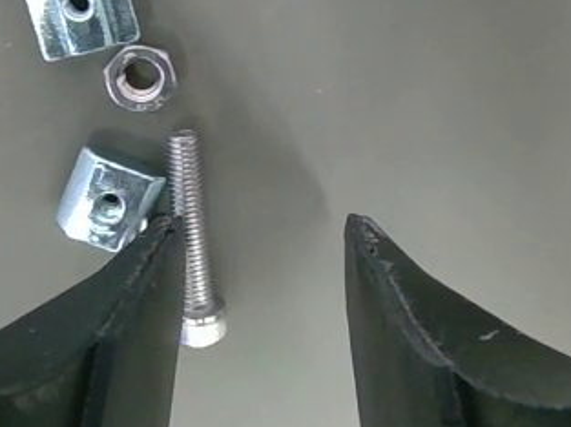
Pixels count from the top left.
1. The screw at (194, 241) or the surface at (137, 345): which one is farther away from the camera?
screw at (194, 241)
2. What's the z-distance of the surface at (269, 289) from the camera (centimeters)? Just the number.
17.1
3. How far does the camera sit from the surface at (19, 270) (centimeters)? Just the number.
16.0
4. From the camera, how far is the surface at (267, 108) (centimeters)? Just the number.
15.2
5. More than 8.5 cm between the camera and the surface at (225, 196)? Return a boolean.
true
